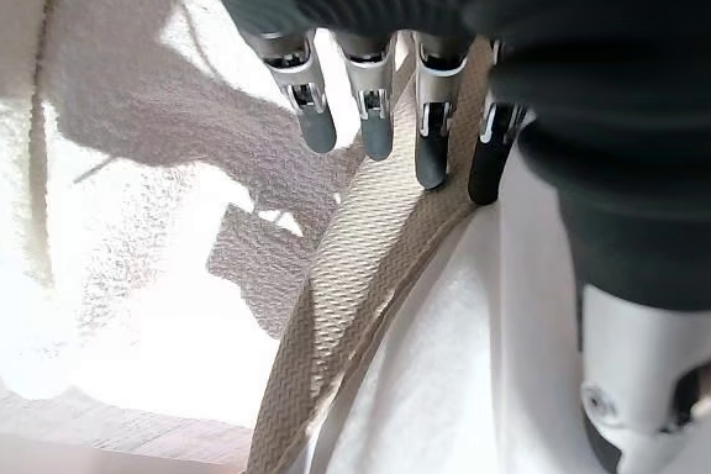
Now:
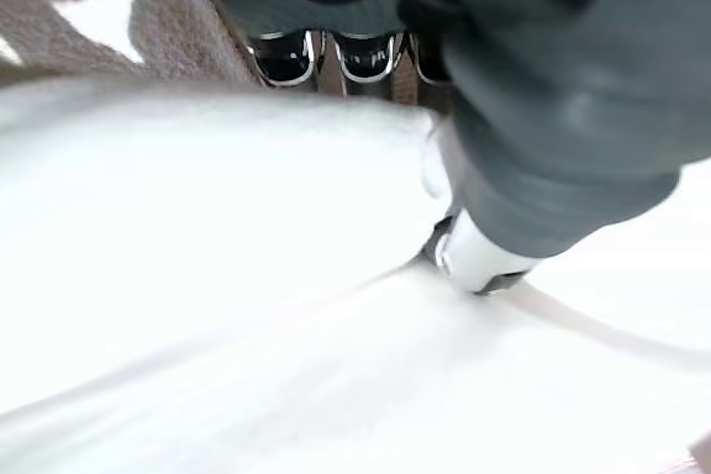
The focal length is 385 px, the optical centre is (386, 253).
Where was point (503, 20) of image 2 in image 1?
on the gripper
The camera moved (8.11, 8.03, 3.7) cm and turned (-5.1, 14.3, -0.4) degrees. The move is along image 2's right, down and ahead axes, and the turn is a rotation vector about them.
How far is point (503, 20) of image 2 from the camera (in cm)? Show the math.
Same point in image 1: it moves with the camera, so can't triangulate
Depth by eye: about 5.8 cm
